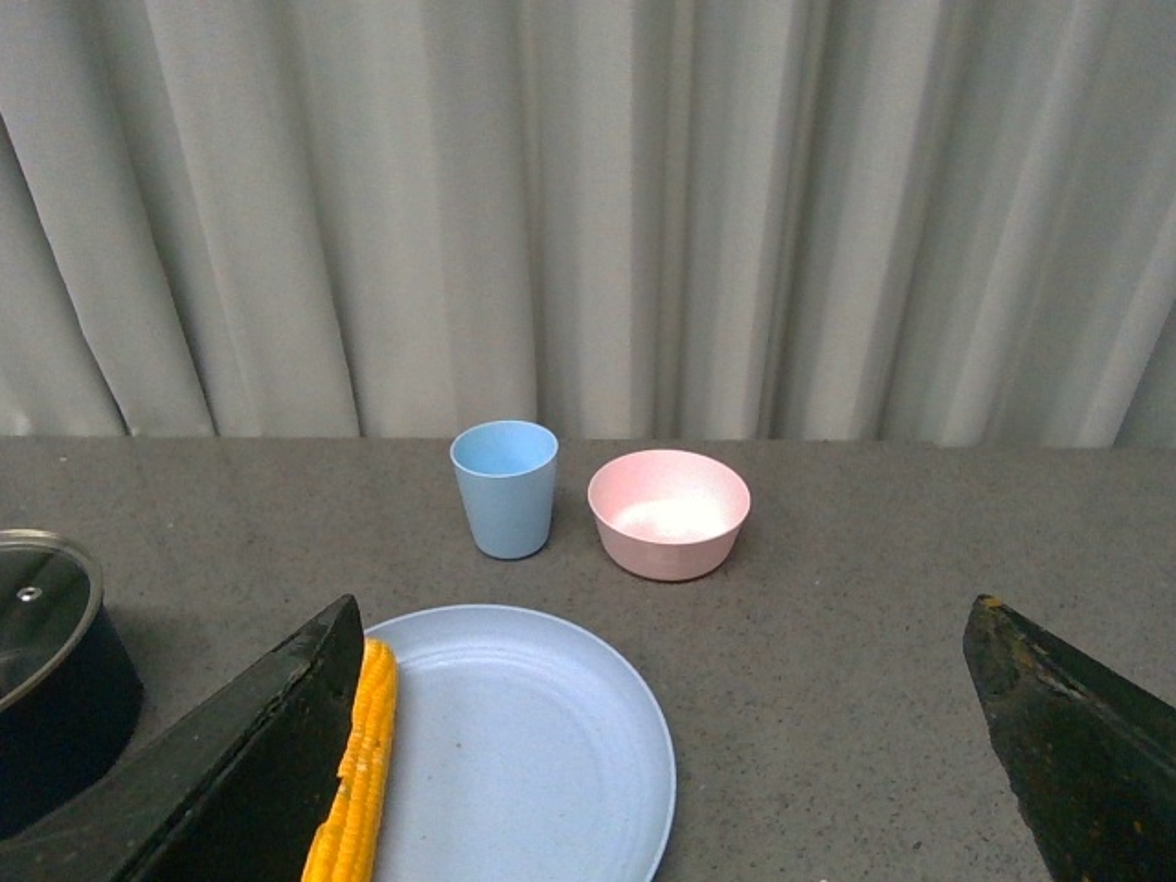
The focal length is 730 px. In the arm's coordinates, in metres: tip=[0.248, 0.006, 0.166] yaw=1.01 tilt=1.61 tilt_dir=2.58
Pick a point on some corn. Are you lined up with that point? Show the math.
Corn: pixel (340, 855)
Where the gripper would land if it went straight down: below the image
Offset right in the image ≈ -0.120 m
Offset up in the image ≈ 0.116 m
Image right, in the arm's axes = (cos(yaw), sin(yaw)) = (cos(1.01), sin(1.01)) = (0.532, 0.847)
Image up, in the arm's axes = (-sin(yaw), cos(yaw)) = (-0.847, 0.532)
Move = offset right · image right + offset up · image up = -0.120 · (0.532, 0.847) + 0.116 · (-0.847, 0.532) = (-0.162, -0.040) m
New position = tip + move = (0.248, 0.006) + (-0.162, -0.040) = (0.086, -0.034) m
Distance to move = √((-0.162)² + (-0.040)²) = 0.167 m
Lined up (within 0.02 m)? 0.167 ≥ 0.02, so no
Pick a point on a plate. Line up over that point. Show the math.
Plate: pixel (533, 748)
Where the gripper would land if it went straight down: below the image
Offset right in the image ≈ -0.045 m
Offset up in the image ≈ 0.199 m
Image right, in the arm's axes = (cos(yaw), sin(yaw)) = (cos(1.01), sin(1.01)) = (0.532, 0.847)
Image up, in the arm's axes = (-sin(yaw), cos(yaw)) = (-0.847, 0.532)
Move = offset right · image right + offset up · image up = -0.045 · (0.532, 0.847) + 0.199 · (-0.847, 0.532) = (-0.192, 0.068) m
New position = tip + move = (0.248, 0.006) + (-0.192, 0.068) = (0.056, 0.074) m
Distance to move = √((-0.192)² + 0.068²) = 0.204 m
Lined up already (within 0.02 m)? 0.204 ≥ 0.02, so no
